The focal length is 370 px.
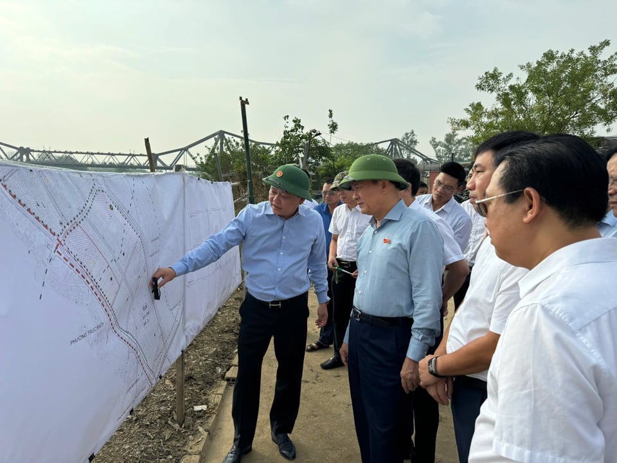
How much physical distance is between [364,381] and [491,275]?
39.5 inches

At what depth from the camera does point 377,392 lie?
197 cm

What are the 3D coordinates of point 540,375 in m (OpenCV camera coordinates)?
(0.43, 0.27, 0.68)

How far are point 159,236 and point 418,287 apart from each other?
1.70m

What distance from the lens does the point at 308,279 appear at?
111 inches

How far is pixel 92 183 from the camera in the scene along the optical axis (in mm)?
1769

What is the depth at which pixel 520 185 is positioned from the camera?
35.6 inches

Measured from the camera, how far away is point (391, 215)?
202cm

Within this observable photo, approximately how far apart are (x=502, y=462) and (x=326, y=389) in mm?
3047

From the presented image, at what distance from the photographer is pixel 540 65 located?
15461 mm

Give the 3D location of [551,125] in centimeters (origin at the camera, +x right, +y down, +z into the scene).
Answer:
(985, -432, 1491)

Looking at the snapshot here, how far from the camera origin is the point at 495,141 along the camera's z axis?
1.75 meters

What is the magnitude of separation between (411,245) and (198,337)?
11.1ft

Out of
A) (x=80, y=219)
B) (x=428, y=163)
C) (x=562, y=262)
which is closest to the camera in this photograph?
(x=562, y=262)

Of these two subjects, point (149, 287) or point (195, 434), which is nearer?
point (149, 287)

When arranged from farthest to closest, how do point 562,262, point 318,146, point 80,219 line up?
1. point 318,146
2. point 80,219
3. point 562,262

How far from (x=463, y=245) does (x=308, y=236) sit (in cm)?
188

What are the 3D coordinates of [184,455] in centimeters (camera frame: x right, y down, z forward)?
(-86, 156, 256)

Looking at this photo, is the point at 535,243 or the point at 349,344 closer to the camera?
the point at 535,243

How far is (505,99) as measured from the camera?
15914 millimetres

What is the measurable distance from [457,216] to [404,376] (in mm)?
2295

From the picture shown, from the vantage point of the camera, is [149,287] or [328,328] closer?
[149,287]

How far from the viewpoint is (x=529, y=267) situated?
0.93 metres
